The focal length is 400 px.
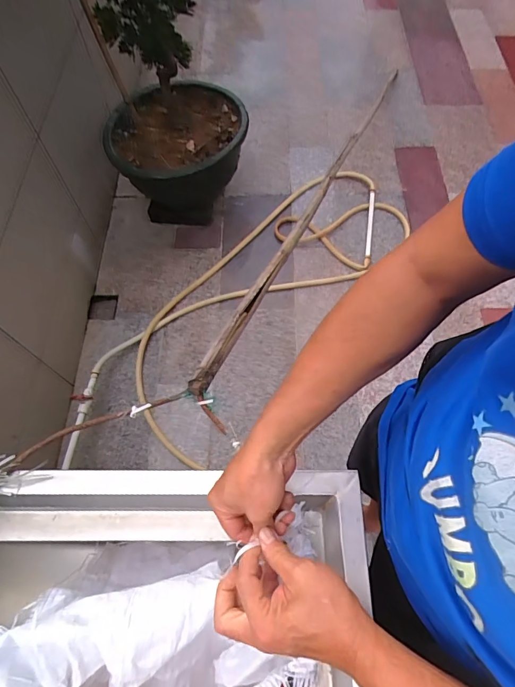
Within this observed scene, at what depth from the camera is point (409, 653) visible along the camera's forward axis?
320mm

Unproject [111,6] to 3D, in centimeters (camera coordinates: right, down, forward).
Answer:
(-38.7, -89.5, 105.6)

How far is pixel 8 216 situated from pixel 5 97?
306 millimetres

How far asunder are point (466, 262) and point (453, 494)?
7.15 inches

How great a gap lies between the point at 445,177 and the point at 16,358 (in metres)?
1.897

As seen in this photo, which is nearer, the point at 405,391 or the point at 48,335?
the point at 405,391

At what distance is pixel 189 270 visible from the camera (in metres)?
1.602

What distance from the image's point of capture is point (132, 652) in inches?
15.72

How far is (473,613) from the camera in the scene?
0.271 metres

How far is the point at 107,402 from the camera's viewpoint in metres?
1.369

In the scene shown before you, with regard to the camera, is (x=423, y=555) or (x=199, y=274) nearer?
(x=423, y=555)

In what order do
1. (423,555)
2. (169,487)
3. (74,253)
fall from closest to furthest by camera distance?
(423,555) < (169,487) < (74,253)

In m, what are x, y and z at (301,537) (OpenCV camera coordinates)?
(0.050, 0.220, 0.451)

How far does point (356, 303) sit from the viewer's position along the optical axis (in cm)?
37.3

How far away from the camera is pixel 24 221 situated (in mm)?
1200

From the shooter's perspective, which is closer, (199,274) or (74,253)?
(74,253)

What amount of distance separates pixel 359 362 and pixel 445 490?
5.26 inches

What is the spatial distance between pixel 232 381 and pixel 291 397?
99.6 cm

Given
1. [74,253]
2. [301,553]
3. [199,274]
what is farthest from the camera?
[199,274]

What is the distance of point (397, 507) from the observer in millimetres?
399

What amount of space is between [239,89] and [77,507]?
2.126 m

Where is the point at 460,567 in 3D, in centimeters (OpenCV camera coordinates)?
(14.1, 15.6, 27.7)

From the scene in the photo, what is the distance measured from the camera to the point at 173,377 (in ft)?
4.598
